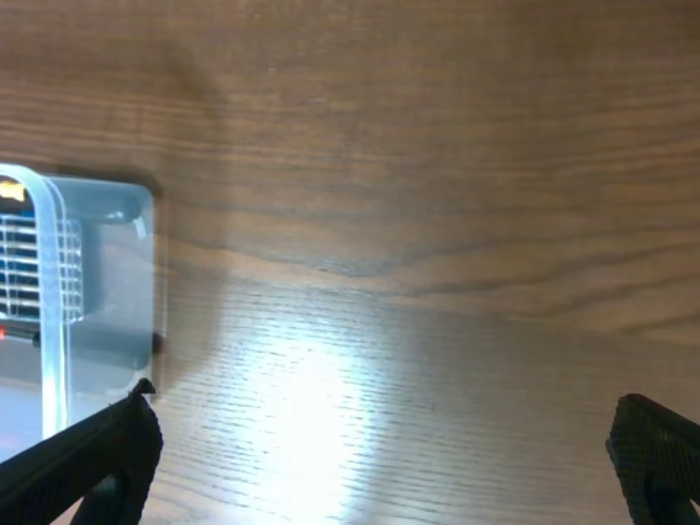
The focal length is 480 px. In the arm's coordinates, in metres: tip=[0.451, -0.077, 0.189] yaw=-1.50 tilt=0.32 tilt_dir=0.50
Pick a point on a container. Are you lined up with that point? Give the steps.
Container: pixel (8, 391)
Where the gripper would land: (427, 272)
Gap right in the picture ≈ -0.317 m
Gap up in the picture ≈ -0.102 m
Picture right, in the arm's axes = (cos(yaw), sin(yaw)) = (cos(-1.50), sin(-1.50)) = (0.071, -0.997)
Picture up, in the arm's axes = (-sin(yaw), cos(yaw)) = (0.997, 0.071)
Move = gap right * picture right + gap up * picture up = -0.317 * (0.071, -0.997) + (-0.102) * (0.997, 0.071) = (-0.124, 0.309) m
New position = tip + move = (0.451, -0.077) + (-0.124, 0.309) = (0.327, 0.232) m
Distance to move = sqrt((-0.124)^2 + 0.309^2) = 0.333 m
Lined up (within 0.02 m)? 0.333 >= 0.02, so no
